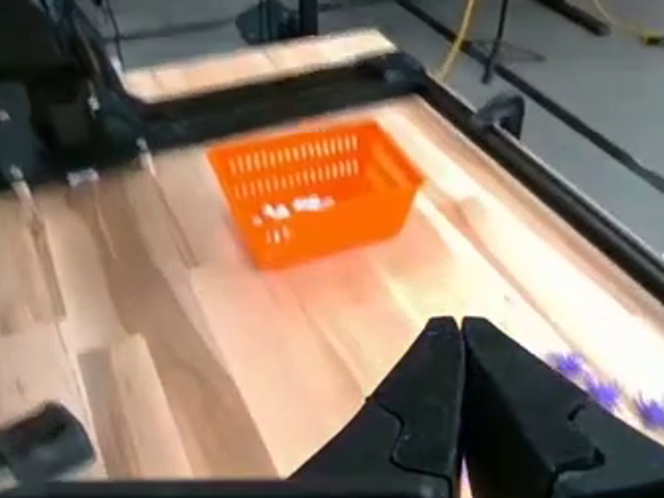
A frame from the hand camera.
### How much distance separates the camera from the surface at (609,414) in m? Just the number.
0.068

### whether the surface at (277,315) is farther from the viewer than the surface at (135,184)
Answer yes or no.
No.

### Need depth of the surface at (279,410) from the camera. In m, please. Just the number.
0.418

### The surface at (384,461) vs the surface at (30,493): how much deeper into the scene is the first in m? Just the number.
0.023

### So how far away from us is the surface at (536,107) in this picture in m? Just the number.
2.402

